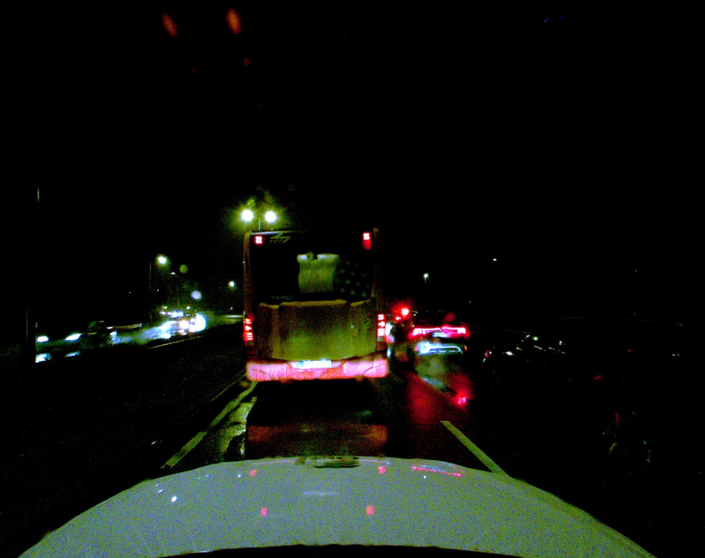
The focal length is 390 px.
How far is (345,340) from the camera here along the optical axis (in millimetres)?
6579

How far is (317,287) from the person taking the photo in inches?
261

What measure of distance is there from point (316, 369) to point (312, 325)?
0.75m

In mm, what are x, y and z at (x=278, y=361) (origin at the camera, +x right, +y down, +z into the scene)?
(-1281, 1401, 6473)

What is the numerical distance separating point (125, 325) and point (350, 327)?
38050mm

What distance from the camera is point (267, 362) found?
6470 millimetres

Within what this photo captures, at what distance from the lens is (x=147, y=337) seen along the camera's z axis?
29.5 feet

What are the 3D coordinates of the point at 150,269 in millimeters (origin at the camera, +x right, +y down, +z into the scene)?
(-28512, -1358, 52782)

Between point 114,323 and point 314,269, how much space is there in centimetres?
3261

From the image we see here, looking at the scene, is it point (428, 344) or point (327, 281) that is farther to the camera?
point (428, 344)

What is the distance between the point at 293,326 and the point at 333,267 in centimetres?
122

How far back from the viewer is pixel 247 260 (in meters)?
6.61

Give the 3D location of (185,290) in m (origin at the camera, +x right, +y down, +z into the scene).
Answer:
(-29.82, 1.92, 66.65)

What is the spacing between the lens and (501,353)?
6324mm

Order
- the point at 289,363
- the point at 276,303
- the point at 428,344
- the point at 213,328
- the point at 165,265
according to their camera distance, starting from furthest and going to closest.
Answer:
the point at 165,265 > the point at 213,328 > the point at 428,344 > the point at 276,303 > the point at 289,363

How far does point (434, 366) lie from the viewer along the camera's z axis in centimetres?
965

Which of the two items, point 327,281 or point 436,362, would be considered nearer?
point 327,281

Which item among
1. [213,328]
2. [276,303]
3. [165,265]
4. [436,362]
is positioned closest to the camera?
[276,303]

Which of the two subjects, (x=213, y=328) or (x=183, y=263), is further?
(x=183, y=263)

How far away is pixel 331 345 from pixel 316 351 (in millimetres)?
295

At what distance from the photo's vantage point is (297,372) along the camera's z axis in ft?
21.3

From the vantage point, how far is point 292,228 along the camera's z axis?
674 centimetres

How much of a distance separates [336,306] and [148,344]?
4.76 metres
